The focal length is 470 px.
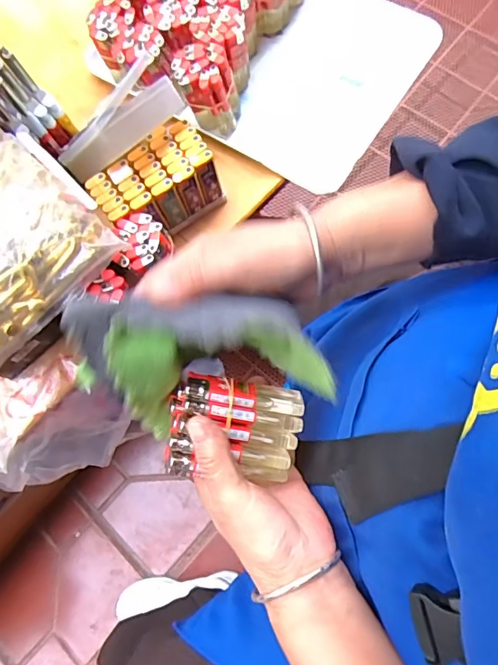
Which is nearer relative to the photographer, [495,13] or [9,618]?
[9,618]

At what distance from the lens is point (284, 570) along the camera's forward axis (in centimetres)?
27.4

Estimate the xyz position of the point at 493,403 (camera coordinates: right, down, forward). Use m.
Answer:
(0.094, 0.027, 0.180)

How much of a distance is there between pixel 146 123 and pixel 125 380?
0.319 meters

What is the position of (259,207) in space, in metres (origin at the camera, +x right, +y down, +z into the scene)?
(0.012, -0.144, 0.544)

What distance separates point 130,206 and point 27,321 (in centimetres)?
14.7

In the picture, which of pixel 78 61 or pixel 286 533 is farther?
pixel 78 61

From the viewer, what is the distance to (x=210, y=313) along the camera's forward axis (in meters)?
0.269

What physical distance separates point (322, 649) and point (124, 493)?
31.74 inches

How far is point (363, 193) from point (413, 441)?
15.3cm

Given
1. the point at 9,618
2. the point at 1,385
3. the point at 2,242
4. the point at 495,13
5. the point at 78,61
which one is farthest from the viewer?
the point at 495,13

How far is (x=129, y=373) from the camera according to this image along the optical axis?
11.38 inches

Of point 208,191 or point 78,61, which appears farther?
point 78,61

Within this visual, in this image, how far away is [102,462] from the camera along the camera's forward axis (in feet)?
2.108

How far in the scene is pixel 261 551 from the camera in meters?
0.273

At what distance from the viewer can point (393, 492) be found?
0.255m

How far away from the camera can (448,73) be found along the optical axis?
46.17 inches

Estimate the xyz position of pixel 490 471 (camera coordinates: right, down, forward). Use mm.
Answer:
(90, 51, 175)

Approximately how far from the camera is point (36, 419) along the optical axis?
496mm

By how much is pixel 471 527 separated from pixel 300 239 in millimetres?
177

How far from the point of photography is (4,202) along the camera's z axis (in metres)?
0.398

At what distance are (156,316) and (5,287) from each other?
20.5cm

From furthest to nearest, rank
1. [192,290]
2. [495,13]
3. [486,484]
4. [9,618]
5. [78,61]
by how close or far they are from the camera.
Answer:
[495,13]
[9,618]
[78,61]
[192,290]
[486,484]
